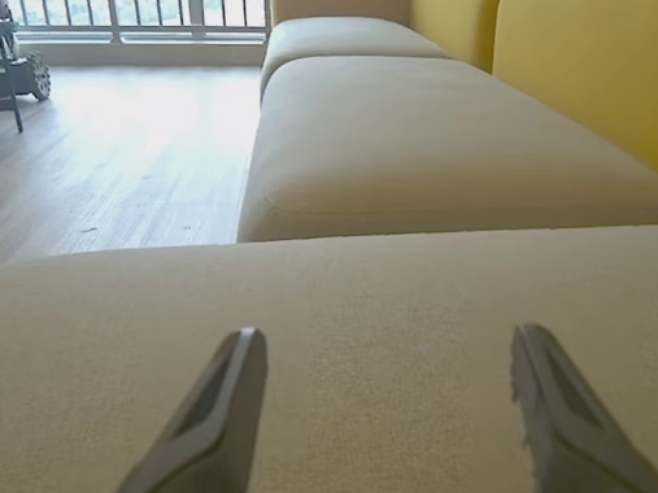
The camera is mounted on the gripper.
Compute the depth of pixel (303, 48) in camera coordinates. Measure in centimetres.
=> It's about 188.6 centimetres away.
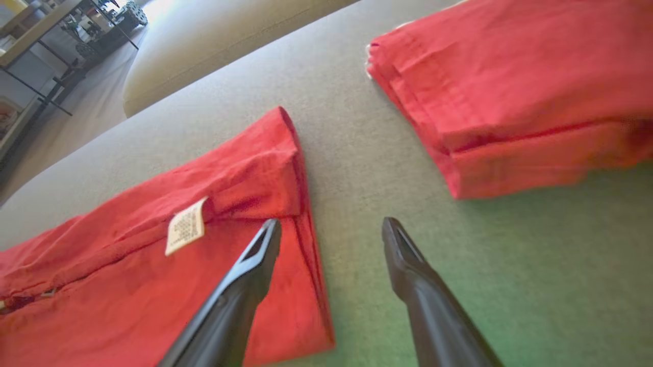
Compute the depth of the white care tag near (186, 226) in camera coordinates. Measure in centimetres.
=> It's about 13.5 centimetres away.
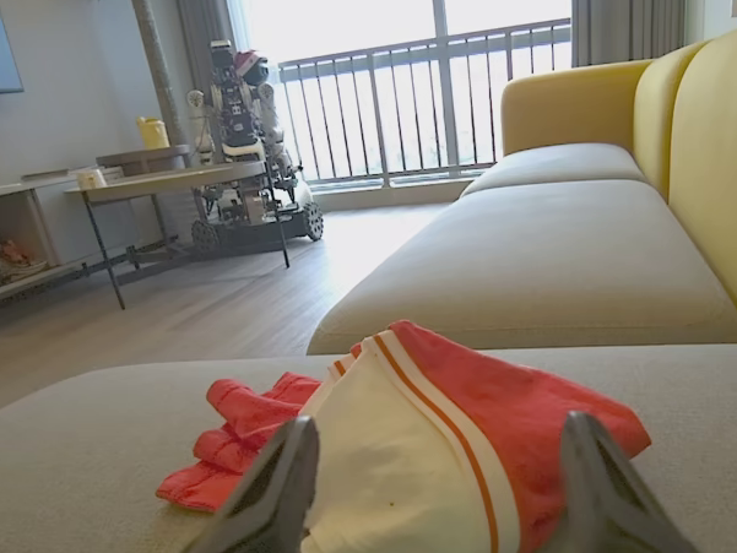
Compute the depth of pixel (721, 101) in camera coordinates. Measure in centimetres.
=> It's about 96.8 centimetres away.
